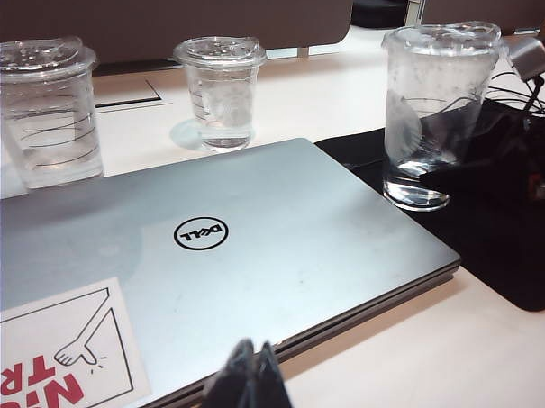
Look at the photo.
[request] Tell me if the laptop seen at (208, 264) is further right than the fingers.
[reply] No
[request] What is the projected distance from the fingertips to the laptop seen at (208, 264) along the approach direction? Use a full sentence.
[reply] The remaining forward travel before the fingers are even with the laptop seen at (208, 264) is 16.4 centimeters.
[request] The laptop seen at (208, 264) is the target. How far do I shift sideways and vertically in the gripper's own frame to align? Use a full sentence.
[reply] To line the gripper up with the laptop seen at (208, 264) in its own frame, it should move 5.4 centimeters left and 10.6 centimeters down.
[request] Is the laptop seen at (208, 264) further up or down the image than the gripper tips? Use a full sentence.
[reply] The laptop seen at (208, 264) is further up in the image.
